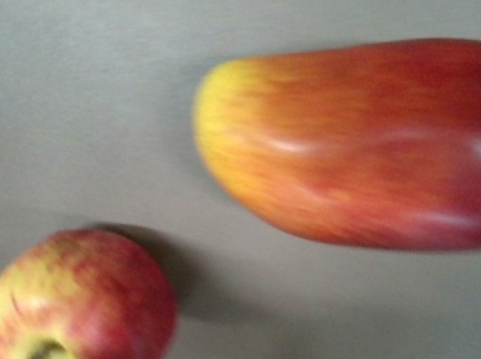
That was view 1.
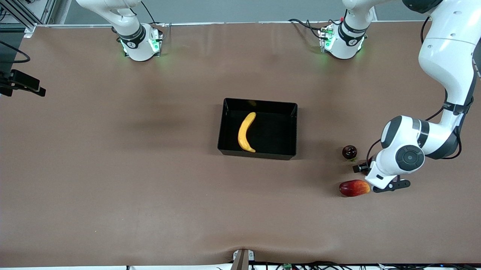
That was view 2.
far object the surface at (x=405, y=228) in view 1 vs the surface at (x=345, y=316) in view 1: the surface at (x=345, y=316) in view 1
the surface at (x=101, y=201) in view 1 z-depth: 211mm
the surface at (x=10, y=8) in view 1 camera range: 199mm
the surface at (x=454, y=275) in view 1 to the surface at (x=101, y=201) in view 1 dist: 146mm
